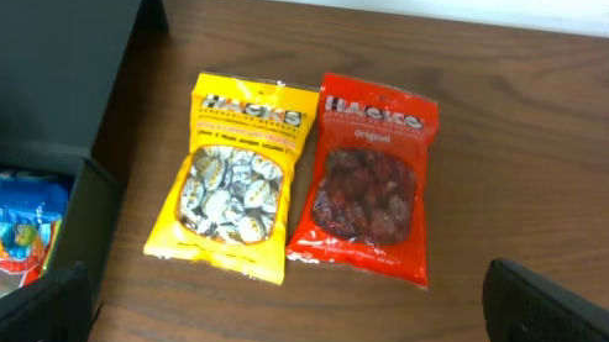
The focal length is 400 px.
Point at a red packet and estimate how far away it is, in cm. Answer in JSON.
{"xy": [361, 229], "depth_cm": 31.8}
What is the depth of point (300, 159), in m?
0.367
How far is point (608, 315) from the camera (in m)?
0.066
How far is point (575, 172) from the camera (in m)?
0.370
